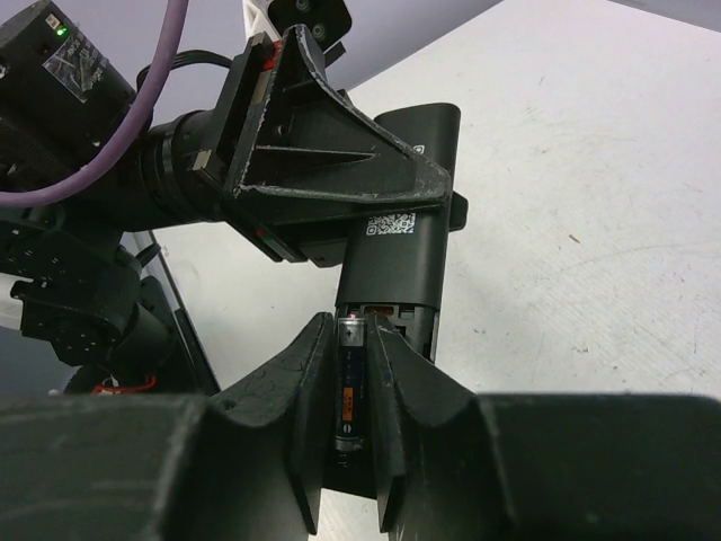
[request] For this image, determine the depth of point x=683, y=206.
a) 402 millimeters
b) 207 millimeters
[reply] a
[request] What is the distance between the camera and point x=563, y=224?
a) 422 millimeters
b) 707 millimeters
[reply] a
[request] Is point x=570, y=166 set back farther from the camera than the dark battery at x=349, y=383?
a) Yes
b) No
[reply] a
[request] whats closer to the camera the black remote control at x=397, y=248 or point x=513, y=326
a) point x=513, y=326
b) the black remote control at x=397, y=248
[reply] b
[request] What's the depth of point x=398, y=159 in this frame?
a) 169 millimeters
b) 245 millimeters
[reply] a
[request] Compute the norm of the vector from the dark battery at x=349, y=383 to the black remote control at x=397, y=248.
a) 28 millimeters
b) 50 millimeters
[reply] b
